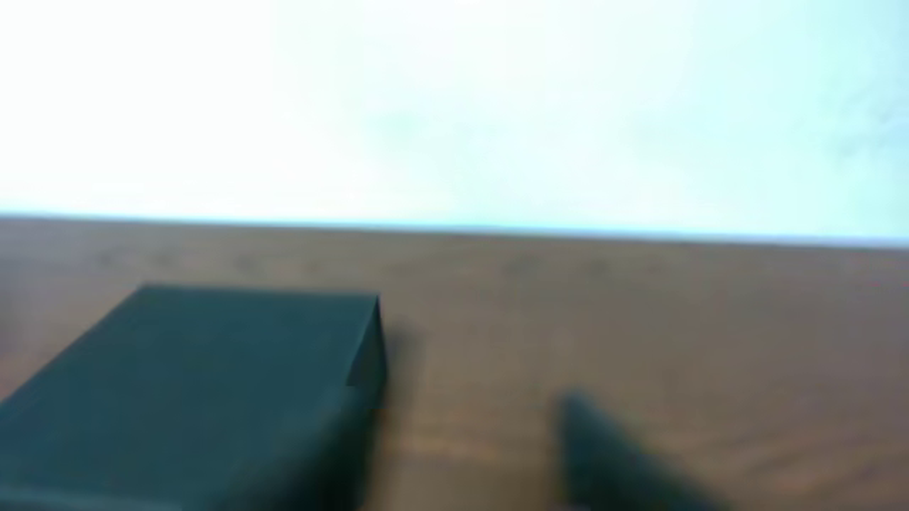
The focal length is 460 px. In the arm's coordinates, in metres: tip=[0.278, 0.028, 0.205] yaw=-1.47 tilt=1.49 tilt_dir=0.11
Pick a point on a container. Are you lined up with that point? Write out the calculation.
Container: at (199, 383)
Where the gripper would land if lowered vertically: below the image
Gap right in the image ≈ -0.165 m
Gap up in the image ≈ 0.144 m
Image right, in the arm's axes = (cos(yaw), sin(yaw)) = (cos(-1.47), sin(-1.47)) = (0.101, -0.995)
Image up, in the arm's axes = (-sin(yaw), cos(yaw)) = (0.995, 0.101)
Move = gap right · image right + gap up · image up = -0.165 · (0.101, -0.995) + 0.144 · (0.995, 0.101) = (0.127, 0.179) m
New position = tip + move = (0.278, 0.028) + (0.127, 0.179) = (0.405, 0.207) m
Distance to move = √(0.127² + 0.179²) = 0.219 m
Lined up (within 0.02 m)? 0.219 ≥ 0.02, so no
